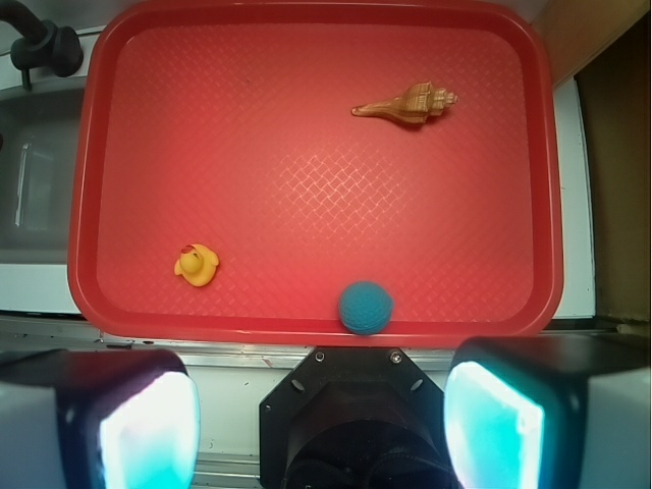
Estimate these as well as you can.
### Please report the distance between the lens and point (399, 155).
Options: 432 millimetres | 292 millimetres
292 millimetres

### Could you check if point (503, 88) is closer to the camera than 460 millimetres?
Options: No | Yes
Yes

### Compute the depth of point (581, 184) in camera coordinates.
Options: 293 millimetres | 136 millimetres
293 millimetres

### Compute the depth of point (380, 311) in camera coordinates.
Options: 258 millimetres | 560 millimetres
258 millimetres

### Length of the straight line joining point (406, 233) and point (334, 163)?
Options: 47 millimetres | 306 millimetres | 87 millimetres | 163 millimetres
87 millimetres

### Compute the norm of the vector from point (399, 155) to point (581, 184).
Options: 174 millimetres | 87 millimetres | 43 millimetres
174 millimetres

